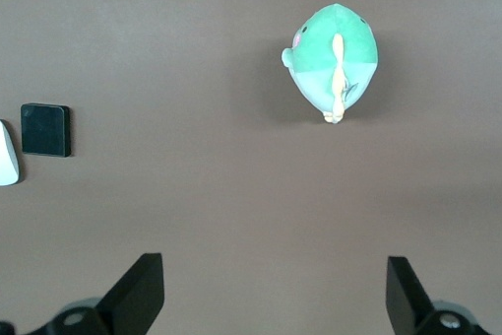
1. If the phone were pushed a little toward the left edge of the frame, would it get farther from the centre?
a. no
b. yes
b. yes
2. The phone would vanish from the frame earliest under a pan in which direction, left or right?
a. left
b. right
b. right
